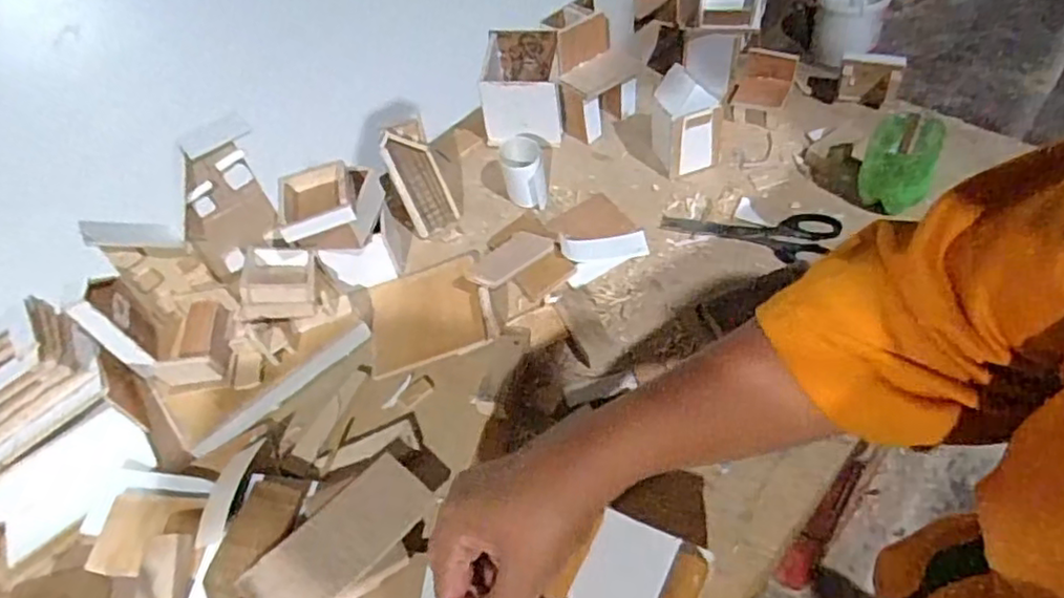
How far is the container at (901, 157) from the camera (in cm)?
58.7
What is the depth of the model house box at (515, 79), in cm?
74.1
